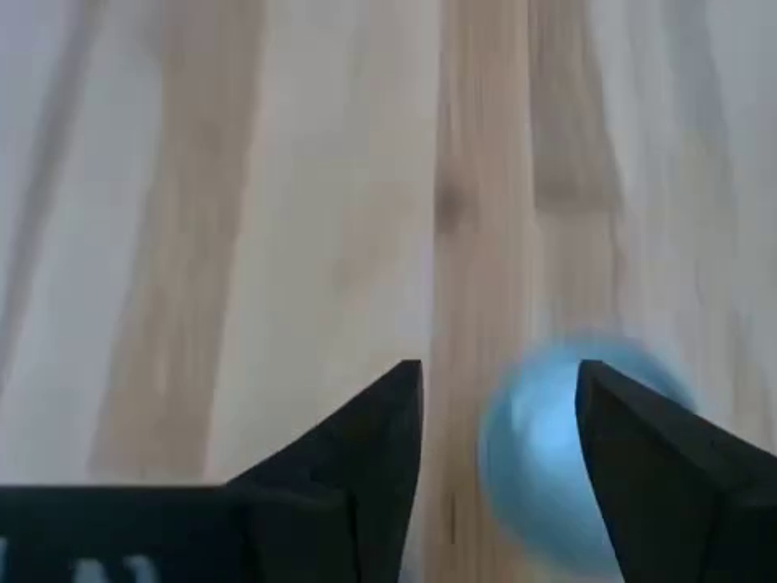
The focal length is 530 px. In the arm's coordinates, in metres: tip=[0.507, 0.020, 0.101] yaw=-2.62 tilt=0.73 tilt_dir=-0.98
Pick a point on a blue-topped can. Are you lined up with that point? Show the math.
Blue-topped can: pixel (552, 446)
Spot straight below the gripper: (497, 440)
Error right in the image ≈ 0.020 m
Error up in the image ≈ -0.003 m
Image right, in the arm's axes = (cos(yaw), sin(yaw)) = (cos(-2.62), sin(-2.62)) = (-0.867, -0.498)
Image up, in the arm's axes = (-sin(yaw), cos(yaw)) = (0.498, -0.867)
Move = error right × image right + error up × image up = 0.020 × (-0.867, -0.498) + (-0.003) × (0.498, -0.867) = (-0.019, -0.007) m
Goal = tip + move = (0.507, 0.020) + (-0.019, -0.007) = (0.488, 0.013) m
Distance to move = √((-0.019)² + (-0.007)²) = 0.02025 m
Lined up (within 0.02 m)? 0.02025 ≥ 0.02, so no
